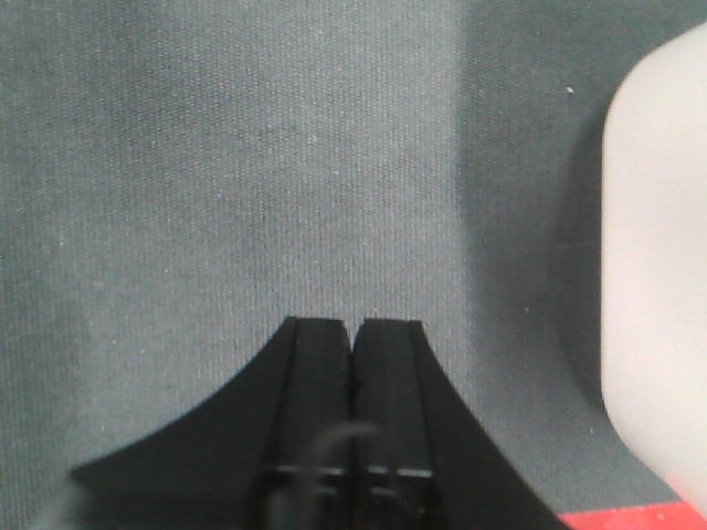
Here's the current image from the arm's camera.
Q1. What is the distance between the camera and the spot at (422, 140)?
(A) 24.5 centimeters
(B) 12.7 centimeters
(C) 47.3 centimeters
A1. A

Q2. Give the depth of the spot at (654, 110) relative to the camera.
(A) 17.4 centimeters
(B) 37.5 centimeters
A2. A

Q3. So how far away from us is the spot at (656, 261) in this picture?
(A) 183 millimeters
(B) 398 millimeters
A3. A

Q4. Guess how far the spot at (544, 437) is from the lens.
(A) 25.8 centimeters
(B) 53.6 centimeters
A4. A

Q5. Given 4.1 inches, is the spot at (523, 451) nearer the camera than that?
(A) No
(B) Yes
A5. A

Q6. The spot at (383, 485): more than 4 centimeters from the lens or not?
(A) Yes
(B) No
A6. A

